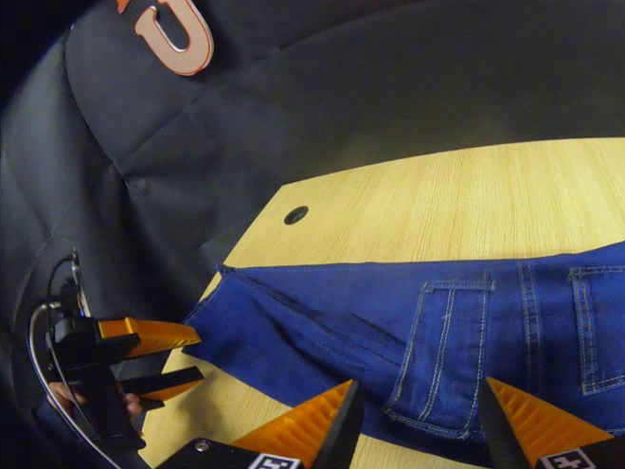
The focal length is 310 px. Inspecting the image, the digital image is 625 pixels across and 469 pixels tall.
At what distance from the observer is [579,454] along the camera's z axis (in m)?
0.04

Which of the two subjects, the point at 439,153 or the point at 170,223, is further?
the point at 170,223

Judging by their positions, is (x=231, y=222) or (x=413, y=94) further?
(x=231, y=222)

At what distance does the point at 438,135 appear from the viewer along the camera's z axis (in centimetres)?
49.0

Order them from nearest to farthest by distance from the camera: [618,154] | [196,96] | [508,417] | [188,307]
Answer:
1. [508,417]
2. [618,154]
3. [196,96]
4. [188,307]

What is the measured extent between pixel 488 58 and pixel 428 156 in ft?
0.76

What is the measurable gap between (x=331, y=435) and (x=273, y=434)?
22 millimetres

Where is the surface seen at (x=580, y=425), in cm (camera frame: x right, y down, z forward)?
(8.5, 7.2, 5.5)

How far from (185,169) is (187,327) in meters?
0.56

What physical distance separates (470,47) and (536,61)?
3.96 inches

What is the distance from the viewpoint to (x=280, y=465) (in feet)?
0.21

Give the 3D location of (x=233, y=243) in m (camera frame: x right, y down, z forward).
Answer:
(-0.221, 0.019, 0.849)

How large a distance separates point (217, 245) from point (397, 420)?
30.52 inches

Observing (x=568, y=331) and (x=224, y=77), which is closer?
(x=568, y=331)

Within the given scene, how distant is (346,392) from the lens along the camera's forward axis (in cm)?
12.0

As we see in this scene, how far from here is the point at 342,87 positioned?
1.652 ft

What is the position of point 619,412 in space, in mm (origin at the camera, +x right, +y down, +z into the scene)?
(177, 119, 86)

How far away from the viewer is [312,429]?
0.09 m

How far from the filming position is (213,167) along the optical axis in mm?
728

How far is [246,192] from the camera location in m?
0.74

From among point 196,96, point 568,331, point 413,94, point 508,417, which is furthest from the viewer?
point 196,96

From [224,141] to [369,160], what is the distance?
13.31 inches

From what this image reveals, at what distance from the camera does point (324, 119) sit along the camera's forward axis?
1.864ft
